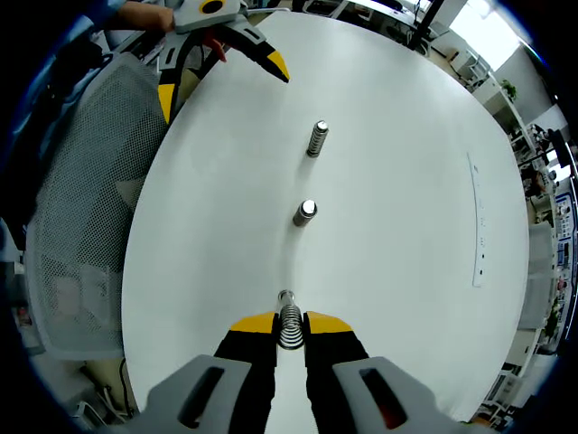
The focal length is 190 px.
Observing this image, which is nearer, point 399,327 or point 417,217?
point 399,327

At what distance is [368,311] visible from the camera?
0.20 m

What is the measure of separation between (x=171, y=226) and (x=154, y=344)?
165mm

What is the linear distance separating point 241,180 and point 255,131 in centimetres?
7.2

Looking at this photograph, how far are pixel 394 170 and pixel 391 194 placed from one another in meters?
0.04

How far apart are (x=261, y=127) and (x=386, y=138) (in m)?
0.18

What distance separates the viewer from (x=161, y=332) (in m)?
0.17

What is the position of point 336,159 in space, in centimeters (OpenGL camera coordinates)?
(5.6, 8.2, -22.9)

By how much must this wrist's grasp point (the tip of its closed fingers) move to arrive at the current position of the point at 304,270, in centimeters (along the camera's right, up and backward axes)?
(1.0, 1.1, -7.8)

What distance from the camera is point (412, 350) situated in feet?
0.64

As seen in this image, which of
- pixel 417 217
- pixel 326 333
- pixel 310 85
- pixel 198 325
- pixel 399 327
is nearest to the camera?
pixel 326 333

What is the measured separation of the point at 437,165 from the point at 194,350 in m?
0.46

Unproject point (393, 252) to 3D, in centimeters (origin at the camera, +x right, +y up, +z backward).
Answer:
(12.8, -3.6, -21.6)

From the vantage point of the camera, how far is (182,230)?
19.6cm

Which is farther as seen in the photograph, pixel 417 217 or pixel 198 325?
pixel 417 217

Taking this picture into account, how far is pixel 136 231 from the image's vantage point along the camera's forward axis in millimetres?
188

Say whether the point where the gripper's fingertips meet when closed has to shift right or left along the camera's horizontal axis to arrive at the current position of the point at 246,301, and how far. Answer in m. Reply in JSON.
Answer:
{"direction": "left", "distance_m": 0.054}

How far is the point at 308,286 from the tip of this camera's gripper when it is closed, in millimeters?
77

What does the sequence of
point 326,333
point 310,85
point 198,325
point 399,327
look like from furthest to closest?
point 310,85
point 399,327
point 198,325
point 326,333

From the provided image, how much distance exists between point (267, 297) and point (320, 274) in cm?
6.3

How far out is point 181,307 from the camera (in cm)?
18.1

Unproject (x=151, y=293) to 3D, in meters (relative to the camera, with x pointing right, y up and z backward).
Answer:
(-0.175, -0.086, -0.179)

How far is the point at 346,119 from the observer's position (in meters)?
0.24

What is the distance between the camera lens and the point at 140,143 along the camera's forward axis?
20.2 cm

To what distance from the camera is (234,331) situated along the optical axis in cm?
7.8

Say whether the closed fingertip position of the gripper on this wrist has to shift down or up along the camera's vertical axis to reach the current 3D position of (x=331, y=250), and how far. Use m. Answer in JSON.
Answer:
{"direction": "up", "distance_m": 0.033}

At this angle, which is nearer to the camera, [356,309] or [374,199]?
[356,309]
